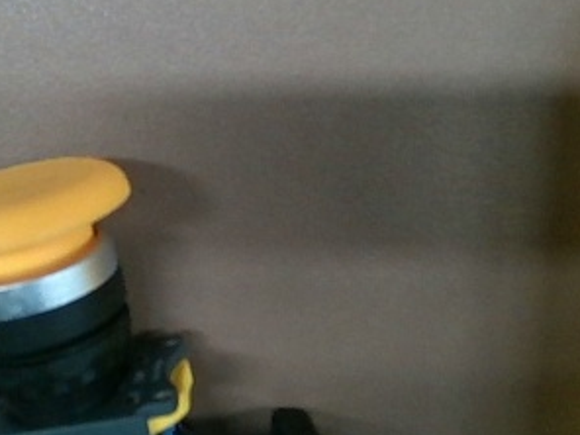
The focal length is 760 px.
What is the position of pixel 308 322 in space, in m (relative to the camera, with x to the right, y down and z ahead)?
(0.003, 0.020, 0.148)

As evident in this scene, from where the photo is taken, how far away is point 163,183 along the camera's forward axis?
0.458ft

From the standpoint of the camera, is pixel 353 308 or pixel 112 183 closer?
pixel 112 183

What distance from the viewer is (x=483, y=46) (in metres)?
0.136

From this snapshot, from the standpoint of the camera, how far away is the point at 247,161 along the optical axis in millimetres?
139

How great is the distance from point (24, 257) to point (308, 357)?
0.061m

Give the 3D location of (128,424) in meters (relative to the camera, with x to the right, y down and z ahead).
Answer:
(-0.026, 0.033, 0.121)

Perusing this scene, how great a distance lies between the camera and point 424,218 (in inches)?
5.65

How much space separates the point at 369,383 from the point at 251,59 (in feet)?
0.215

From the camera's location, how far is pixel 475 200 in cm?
14.3

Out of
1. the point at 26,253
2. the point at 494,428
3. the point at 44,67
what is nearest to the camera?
the point at 26,253

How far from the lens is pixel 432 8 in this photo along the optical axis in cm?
13.4

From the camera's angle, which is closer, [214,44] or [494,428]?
[214,44]

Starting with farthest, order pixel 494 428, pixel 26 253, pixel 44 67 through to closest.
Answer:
pixel 494 428 > pixel 44 67 > pixel 26 253

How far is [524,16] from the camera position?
13.5 centimetres

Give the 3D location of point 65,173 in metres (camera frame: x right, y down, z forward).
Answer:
(-0.038, -0.008, 0.126)

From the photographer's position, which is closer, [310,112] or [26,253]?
[26,253]

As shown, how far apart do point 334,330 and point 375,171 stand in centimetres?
3.1

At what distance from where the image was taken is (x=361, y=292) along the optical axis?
14.7 centimetres

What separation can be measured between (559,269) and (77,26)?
0.097m

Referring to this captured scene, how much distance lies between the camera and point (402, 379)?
0.151 meters
